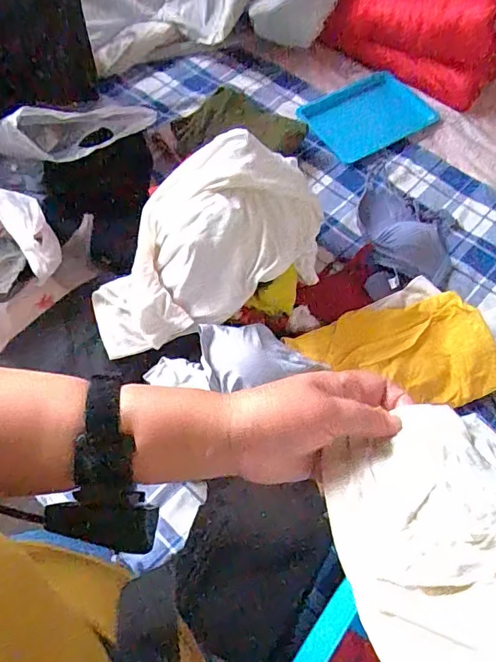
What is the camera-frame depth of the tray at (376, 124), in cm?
109.4
